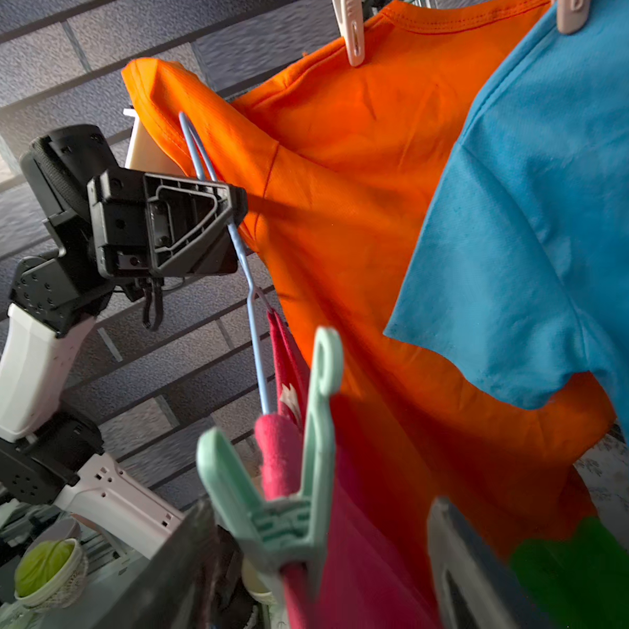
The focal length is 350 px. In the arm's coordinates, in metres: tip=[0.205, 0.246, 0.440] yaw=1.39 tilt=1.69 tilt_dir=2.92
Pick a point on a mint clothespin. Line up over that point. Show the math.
Mint clothespin: at (306, 494)
Where the gripper would land: (321, 518)
Offset right in the picture ≈ 0.000 m
Offset up in the picture ≈ 0.000 m
Picture right, in the arm's axes = (cos(yaw), sin(yaw)) = (cos(1.39), sin(1.39)) = (0.180, 0.984)
Picture up, in the arm's axes = (-sin(yaw), cos(yaw)) = (-0.984, 0.180)
Move = offset right × picture right + offset up × picture up = 0.000 × (0.180, 0.984) + 0.000 × (-0.984, 0.180) = (0.000, 0.000) m
Target = tip + move = (0.205, 0.246) + (0.000, 0.000) = (0.205, 0.246) m
Length of the move = √(0.000² + 0.000²) = 0.000 m
Already lined up (within 0.02 m)? 0.000 < 0.02, so yes
